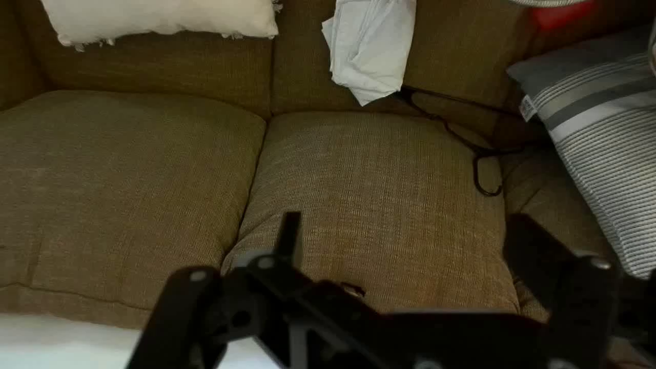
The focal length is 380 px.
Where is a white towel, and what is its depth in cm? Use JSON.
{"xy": [367, 31], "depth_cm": 70.5}
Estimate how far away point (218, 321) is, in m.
0.110
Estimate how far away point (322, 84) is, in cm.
83.9
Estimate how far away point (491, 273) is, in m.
0.599
